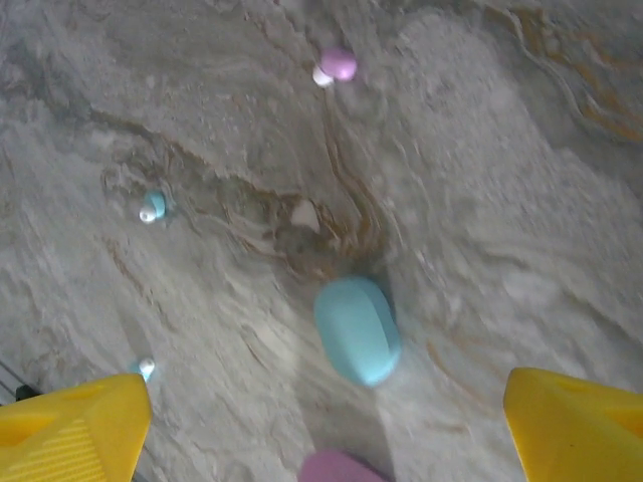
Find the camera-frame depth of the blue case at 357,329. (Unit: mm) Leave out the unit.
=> 212
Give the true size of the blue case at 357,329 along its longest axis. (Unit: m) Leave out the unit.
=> 0.06
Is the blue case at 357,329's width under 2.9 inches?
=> yep
